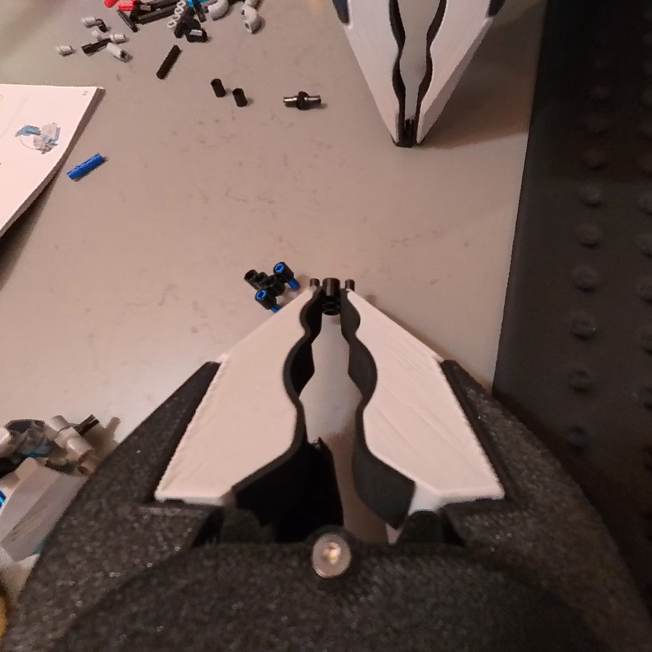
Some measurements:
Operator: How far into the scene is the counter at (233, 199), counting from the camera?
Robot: 210 mm.
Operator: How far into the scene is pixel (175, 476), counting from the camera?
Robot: 67 mm.
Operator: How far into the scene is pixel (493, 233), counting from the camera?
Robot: 179 mm.
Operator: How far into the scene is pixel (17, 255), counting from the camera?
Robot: 216 mm.
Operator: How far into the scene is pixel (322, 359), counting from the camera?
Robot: 169 mm.
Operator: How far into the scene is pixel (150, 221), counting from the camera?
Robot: 212 mm.
